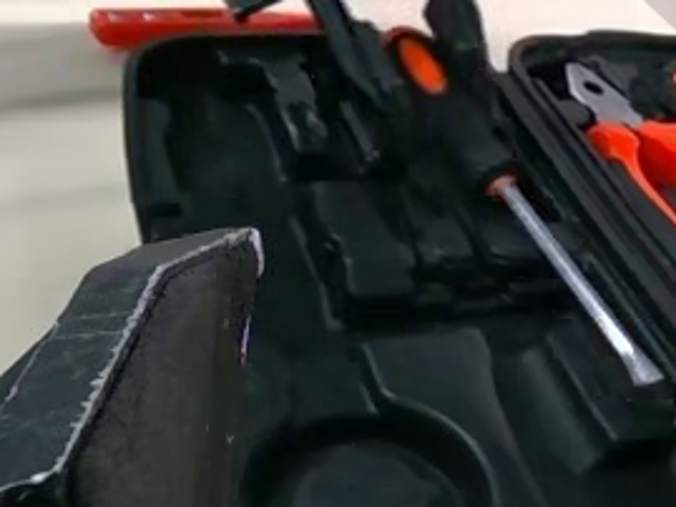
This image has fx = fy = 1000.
Input: What's the spatial distance between the spot at (x=43, y=149) and the spot at (x=322, y=56)?
A: 1.3 inches
B: 7.2 inches
C: 2.3 inches
D: 4.1 inches
Output: D
Input: how far away is the spot at (x=448, y=327) from the camera in this shot
A: 11.8 inches
B: 5.9 inches
Output: A
Input: I wonder if the spot at (x=38, y=365) is further away from the camera than the spot at (x=43, y=149).
A: No
B: Yes
Output: A
Input: Verify: the spot at (x=310, y=407) has smaller depth from the camera than the spot at (x=322, y=56).
A: No
B: Yes
Output: B
